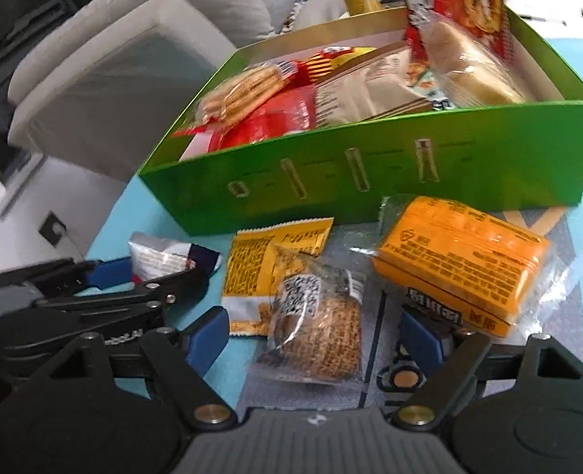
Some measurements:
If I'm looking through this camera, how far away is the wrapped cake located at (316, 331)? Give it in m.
0.14 m.

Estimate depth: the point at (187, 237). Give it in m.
0.27 m.

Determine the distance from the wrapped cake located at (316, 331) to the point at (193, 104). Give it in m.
0.22 m.

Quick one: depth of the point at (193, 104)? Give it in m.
0.27 m.

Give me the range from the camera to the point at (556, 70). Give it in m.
0.14 m.

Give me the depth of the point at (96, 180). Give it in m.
1.11 m.

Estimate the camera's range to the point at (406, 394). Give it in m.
0.13 m.

